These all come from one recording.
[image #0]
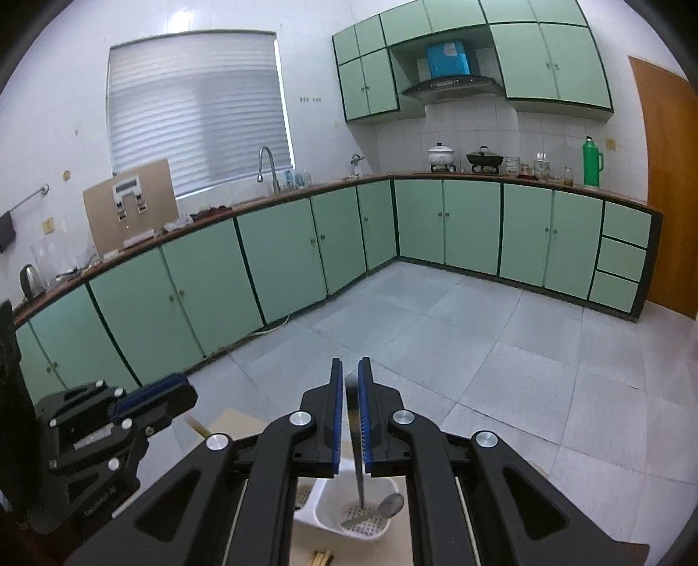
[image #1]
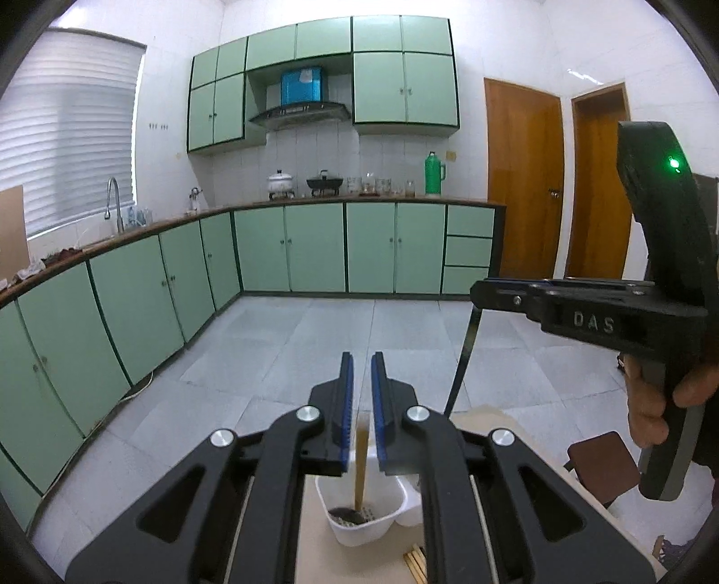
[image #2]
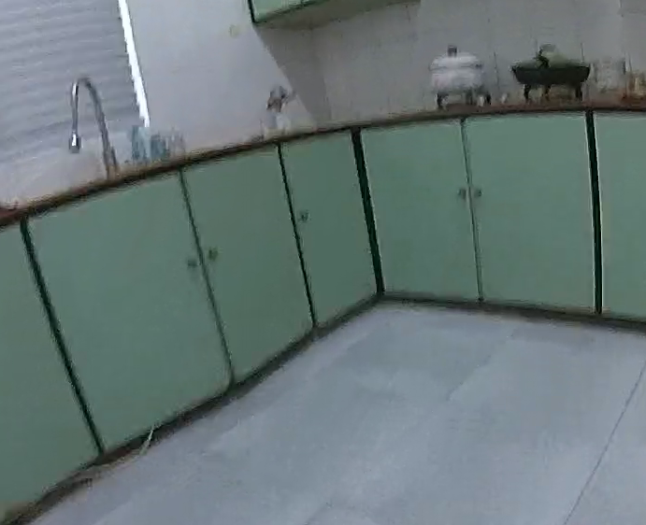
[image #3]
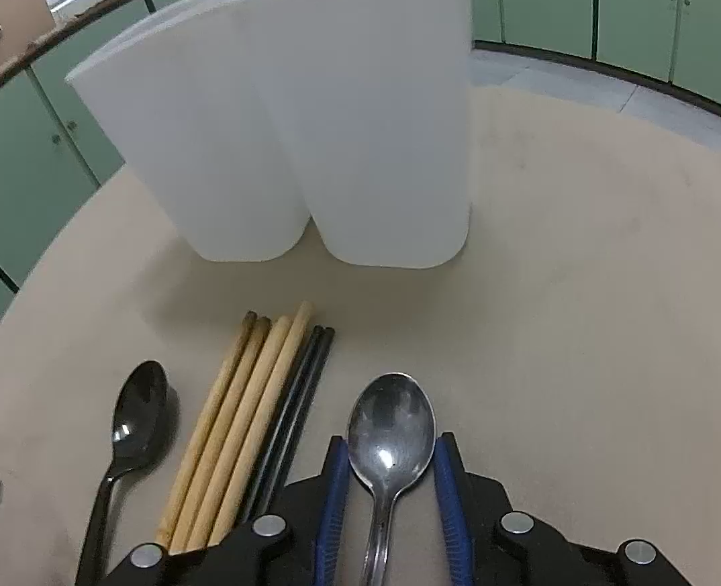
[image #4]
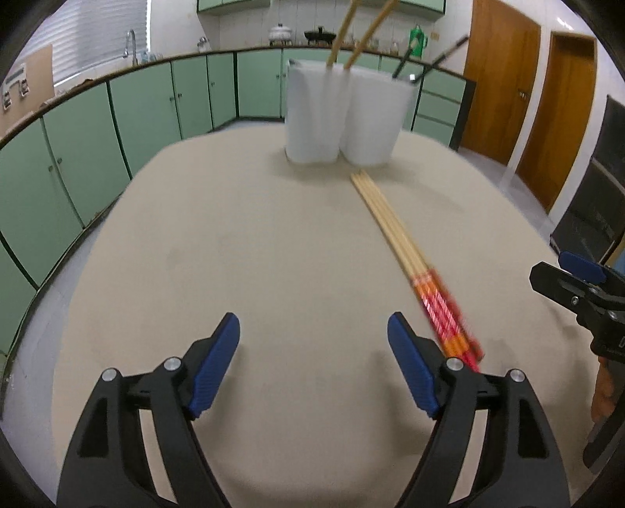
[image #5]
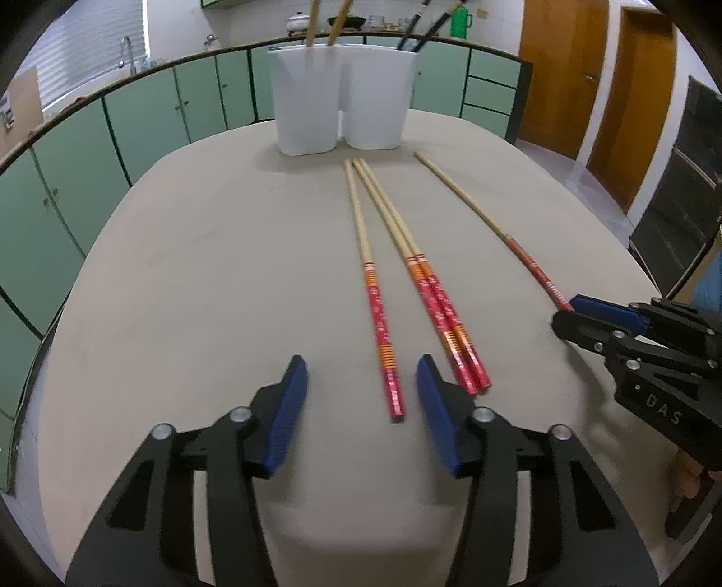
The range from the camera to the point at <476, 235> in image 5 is 0.2 metres.
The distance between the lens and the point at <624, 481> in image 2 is 1.1 metres.
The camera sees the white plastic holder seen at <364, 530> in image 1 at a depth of 0.2 metres.
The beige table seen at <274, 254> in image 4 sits 0.2 metres from the camera.
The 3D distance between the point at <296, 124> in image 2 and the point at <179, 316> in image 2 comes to 1.4 metres.
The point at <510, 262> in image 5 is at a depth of 0.2 metres.
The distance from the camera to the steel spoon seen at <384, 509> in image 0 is 0.2 metres.
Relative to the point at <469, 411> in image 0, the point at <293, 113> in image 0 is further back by 1.1 metres.
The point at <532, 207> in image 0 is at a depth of 1.5 metres.
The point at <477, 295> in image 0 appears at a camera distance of 1.7 metres.
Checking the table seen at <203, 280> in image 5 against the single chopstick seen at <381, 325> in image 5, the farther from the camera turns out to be the table.
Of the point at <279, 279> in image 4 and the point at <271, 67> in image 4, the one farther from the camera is the point at <271, 67> in image 4.
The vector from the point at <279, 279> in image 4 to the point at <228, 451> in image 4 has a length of 0.1 metres.
